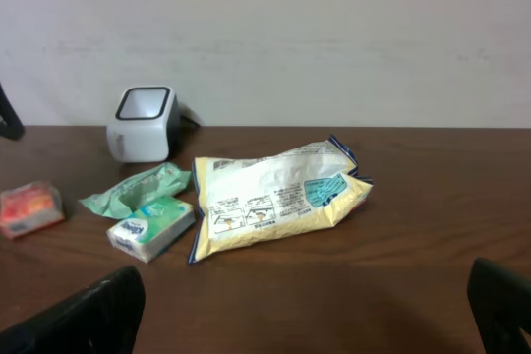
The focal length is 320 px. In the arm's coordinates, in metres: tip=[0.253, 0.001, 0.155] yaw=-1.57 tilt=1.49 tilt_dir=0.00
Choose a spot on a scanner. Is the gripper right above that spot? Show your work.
Scanner: pixel (144, 122)
Spot straight below the gripper: below the picture
Error right in the picture ≈ -0.232 m
Error up in the picture ≈ 0.375 m
Picture right, in the arm's axes = (cos(yaw), sin(yaw)) = (cos(-1.57), sin(-1.57)) = (0.001, -1.000)
Picture up, in the arm's axes = (-sin(yaw), cos(yaw)) = (1.000, 0.001)
Move = error right × picture right + error up × picture up = -0.232 × (0.001, -1.000) + 0.375 × (1.000, 0.001) = (0.375, 0.232) m
Target = tip + move = (0.253, 0.001) + (0.375, 0.232) = (0.628, 0.233) m
Distance to move = √(0.375² + 0.232²) = 0.441 m
Lined up (within 0.02 m)? 0.441 ≥ 0.02, so no
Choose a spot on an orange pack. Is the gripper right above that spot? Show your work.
Orange pack: pixel (29, 207)
Spot straight below the gripper: below the picture
Error right in the picture ≈ -0.299 m
Error up in the picture ≈ 0.216 m
Picture right, in the arm's axes = (cos(yaw), sin(yaw)) = (cos(-1.57), sin(-1.57)) = (0.001, -1.000)
Picture up, in the arm's axes = (-sin(yaw), cos(yaw)) = (1.000, 0.001)
Move = error right × picture right + error up × picture up = -0.299 × (0.001, -1.000) + 0.216 × (1.000, 0.001) = (0.216, 0.299) m
Target = tip + move = (0.253, 0.001) + (0.216, 0.299) = (0.469, 0.300) m
Distance to move = √(0.216² + 0.299²) = 0.369 m
Lined up (within 0.02 m)? 0.369 ≥ 0.02, so no
